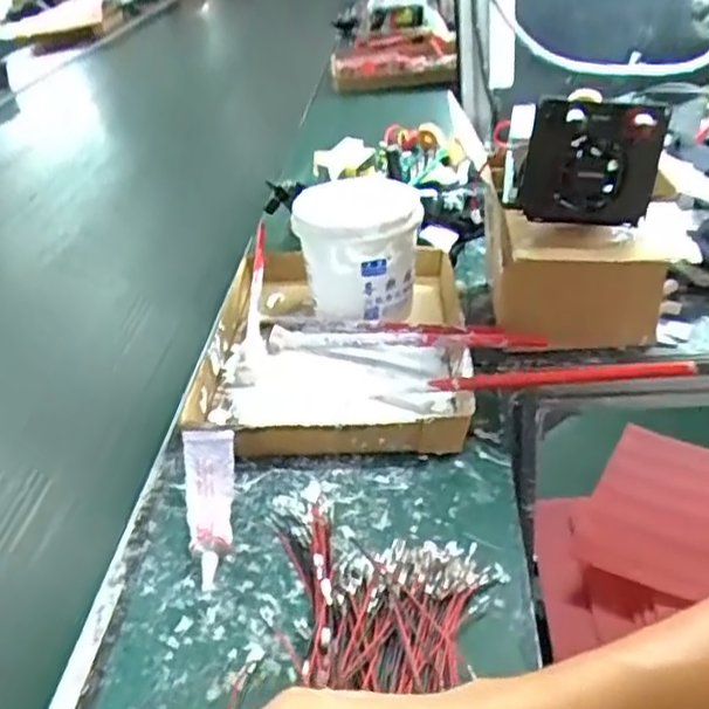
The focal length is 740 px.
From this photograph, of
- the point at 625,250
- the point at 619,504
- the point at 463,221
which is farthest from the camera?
the point at 619,504

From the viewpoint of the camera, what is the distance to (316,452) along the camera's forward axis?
1.958 ft

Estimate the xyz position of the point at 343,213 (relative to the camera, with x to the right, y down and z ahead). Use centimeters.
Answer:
(-1.1, -13.5, 70.9)

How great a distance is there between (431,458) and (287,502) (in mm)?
118

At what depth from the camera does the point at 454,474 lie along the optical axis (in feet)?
1.859

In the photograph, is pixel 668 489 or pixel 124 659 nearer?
pixel 124 659

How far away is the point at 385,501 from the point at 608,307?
249 mm

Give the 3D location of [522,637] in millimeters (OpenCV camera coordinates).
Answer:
(102, 172, 450)

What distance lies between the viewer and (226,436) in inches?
22.18

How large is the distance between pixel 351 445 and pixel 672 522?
651 millimetres

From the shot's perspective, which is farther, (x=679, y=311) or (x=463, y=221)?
(x=463, y=221)

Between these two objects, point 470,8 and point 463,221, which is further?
point 470,8

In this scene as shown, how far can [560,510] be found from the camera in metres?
1.150

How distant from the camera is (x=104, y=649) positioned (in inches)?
18.33

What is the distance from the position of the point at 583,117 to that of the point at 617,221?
3.48 inches

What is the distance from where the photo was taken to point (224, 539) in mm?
505

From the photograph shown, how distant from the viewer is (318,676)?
423 mm

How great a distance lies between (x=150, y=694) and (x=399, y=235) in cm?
44.1

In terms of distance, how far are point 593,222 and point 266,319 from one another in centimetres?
35.6

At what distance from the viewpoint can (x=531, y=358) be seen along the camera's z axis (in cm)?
67.6

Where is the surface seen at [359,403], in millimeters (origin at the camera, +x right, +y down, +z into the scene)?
(5, 43, 659)

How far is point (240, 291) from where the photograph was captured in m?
0.799

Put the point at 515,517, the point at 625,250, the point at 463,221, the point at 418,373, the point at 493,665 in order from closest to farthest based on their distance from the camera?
the point at 493,665 < the point at 515,517 < the point at 625,250 < the point at 418,373 < the point at 463,221
